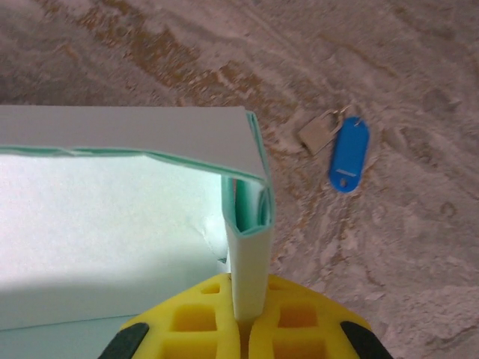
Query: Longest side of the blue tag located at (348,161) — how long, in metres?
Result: 0.049 m.
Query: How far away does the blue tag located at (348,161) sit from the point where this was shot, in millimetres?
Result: 184 mm.
